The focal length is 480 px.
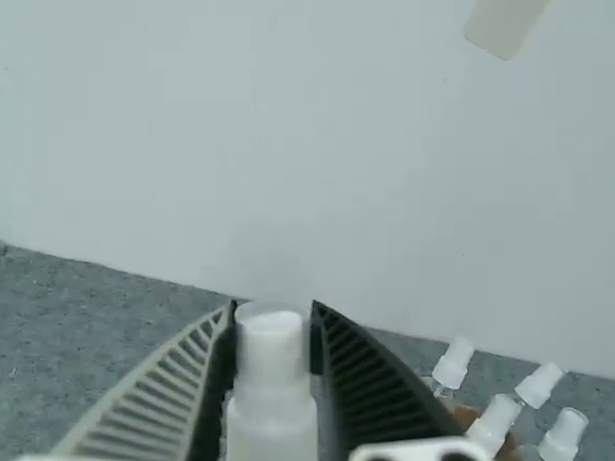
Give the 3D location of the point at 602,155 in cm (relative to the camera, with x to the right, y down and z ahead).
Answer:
(28.7, -7.3, 47.3)

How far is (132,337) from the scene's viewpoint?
0.406 meters

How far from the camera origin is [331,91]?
428mm

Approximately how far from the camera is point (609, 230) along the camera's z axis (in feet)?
1.699

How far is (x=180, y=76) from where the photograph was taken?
16.26 inches

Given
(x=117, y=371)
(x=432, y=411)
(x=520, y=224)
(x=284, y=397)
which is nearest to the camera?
(x=432, y=411)

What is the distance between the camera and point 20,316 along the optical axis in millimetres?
388

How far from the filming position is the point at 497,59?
426 millimetres

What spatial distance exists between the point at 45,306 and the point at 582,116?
0.511 m

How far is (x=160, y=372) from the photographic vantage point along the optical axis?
0.095 m

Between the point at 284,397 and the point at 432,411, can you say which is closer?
the point at 432,411

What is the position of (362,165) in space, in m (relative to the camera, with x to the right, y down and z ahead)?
(0.053, -0.062, 0.465)

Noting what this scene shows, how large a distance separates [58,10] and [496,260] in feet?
1.582

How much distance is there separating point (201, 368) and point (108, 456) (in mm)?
27

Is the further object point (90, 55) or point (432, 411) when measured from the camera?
point (90, 55)

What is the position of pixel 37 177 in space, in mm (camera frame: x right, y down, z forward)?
(-251, -49, 444)

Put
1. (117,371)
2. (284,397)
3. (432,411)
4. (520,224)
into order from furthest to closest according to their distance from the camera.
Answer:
(520,224)
(117,371)
(284,397)
(432,411)

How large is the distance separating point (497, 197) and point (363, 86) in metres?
0.184

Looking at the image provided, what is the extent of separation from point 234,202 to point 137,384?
384mm

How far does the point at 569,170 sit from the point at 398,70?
0.673ft

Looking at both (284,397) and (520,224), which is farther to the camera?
(520,224)

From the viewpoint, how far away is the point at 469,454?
0.241 feet

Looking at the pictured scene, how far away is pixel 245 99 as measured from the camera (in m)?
0.426
